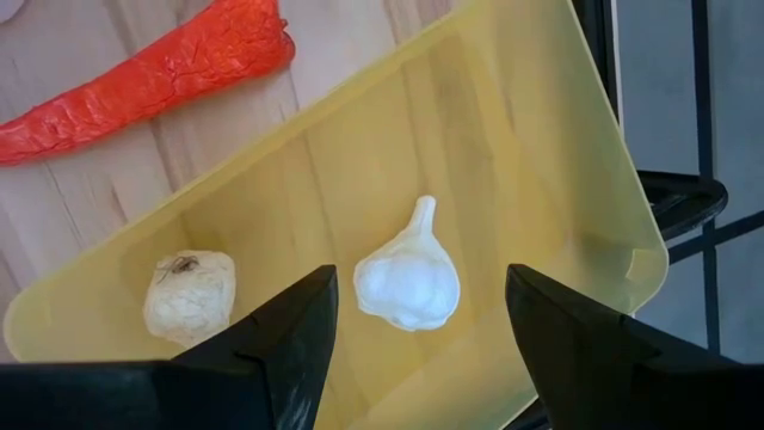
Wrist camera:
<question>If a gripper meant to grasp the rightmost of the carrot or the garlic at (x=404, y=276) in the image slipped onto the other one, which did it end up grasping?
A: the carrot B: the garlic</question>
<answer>A</answer>
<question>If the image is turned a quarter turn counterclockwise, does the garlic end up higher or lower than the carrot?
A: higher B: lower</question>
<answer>A</answer>
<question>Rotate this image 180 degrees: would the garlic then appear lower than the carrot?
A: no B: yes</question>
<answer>A</answer>
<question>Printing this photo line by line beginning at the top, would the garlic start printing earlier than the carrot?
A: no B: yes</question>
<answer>A</answer>
